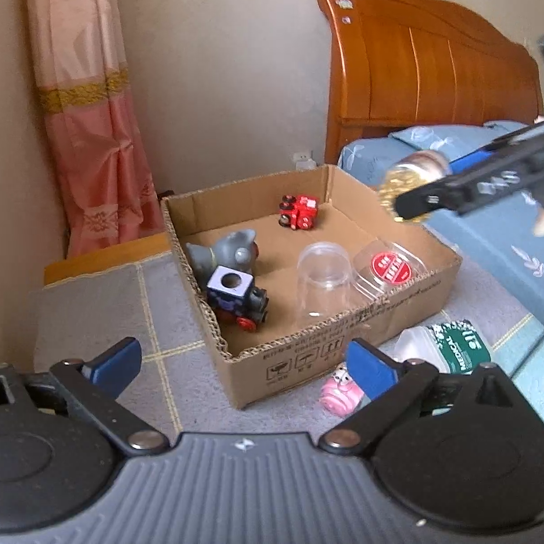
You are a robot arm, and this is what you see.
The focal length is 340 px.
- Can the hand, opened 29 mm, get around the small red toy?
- no
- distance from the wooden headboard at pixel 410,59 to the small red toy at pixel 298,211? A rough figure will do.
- about 1063 mm
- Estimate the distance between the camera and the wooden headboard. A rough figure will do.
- about 984 mm
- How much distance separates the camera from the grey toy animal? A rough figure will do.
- about 326 mm
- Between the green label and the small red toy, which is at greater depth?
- the small red toy
